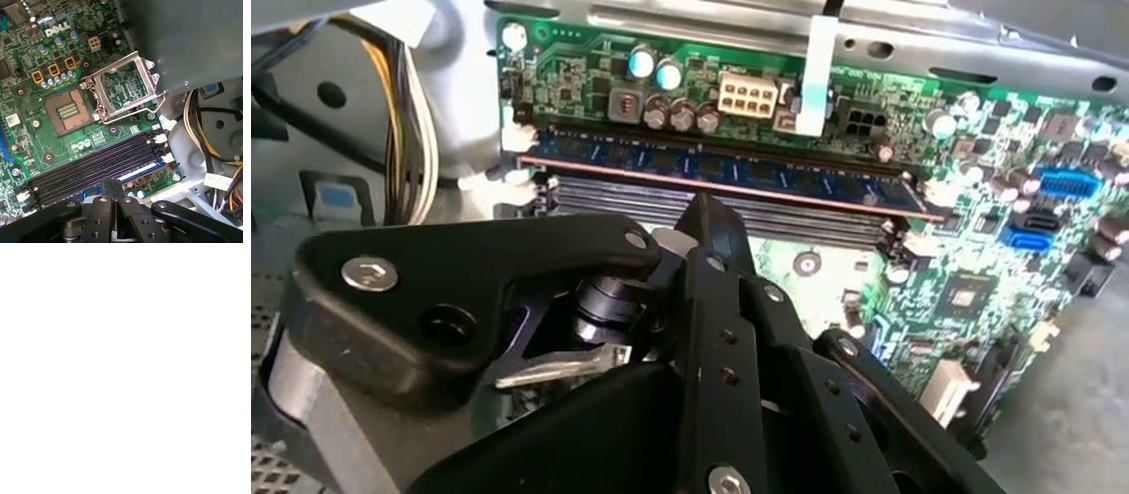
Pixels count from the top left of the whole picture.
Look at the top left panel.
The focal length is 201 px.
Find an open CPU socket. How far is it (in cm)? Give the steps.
Location: (67, 111)
Edges: (60, 94), (75, 129)
Apparent size = sqrt((75 - 60)^2 + (129 - 94)^2) = 38 px
Real size: about 4.0 cm
Depth = focal length * real size / apparent size = 201 * 4.0 / 38 = 21.2 cm
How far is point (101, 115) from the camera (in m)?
0.208
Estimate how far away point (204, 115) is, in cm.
22.4
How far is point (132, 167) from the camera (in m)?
0.209
